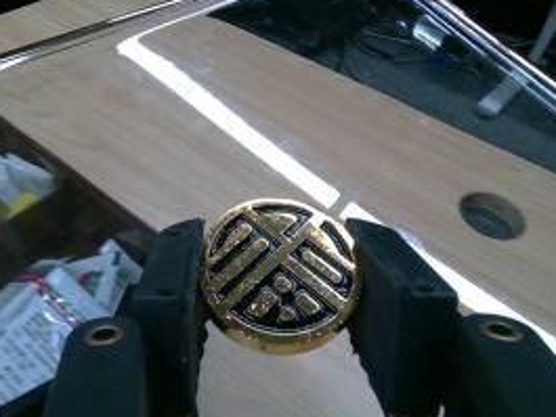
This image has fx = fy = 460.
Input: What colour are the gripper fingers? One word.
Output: Black
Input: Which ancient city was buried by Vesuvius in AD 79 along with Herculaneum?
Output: Pompeii
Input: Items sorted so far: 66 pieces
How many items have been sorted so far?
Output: 66 pieces
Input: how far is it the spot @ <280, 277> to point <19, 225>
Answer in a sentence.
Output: Measured in 3D, the distance from the spot @ <280, 277> to point <19, 225> is 221 millimetres.
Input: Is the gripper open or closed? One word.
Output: Closed
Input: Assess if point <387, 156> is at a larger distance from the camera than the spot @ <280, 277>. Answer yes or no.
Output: yes
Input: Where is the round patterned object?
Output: It is between the two gripper fingers.
